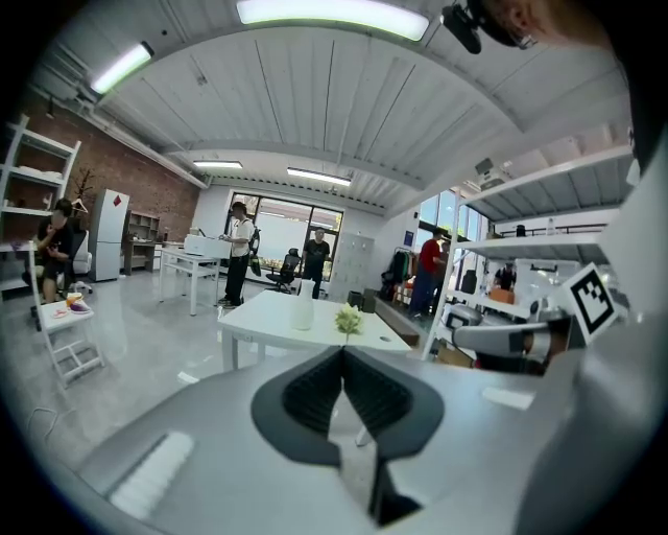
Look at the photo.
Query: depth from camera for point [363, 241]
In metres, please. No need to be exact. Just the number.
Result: 3.93
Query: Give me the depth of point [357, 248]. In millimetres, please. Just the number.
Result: 3923
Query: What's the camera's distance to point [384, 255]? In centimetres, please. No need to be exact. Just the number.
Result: 439
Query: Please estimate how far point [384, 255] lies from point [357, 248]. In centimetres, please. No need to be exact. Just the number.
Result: 98
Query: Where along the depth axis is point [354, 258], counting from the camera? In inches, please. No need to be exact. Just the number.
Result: 155
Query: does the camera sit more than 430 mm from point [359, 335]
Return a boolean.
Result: True
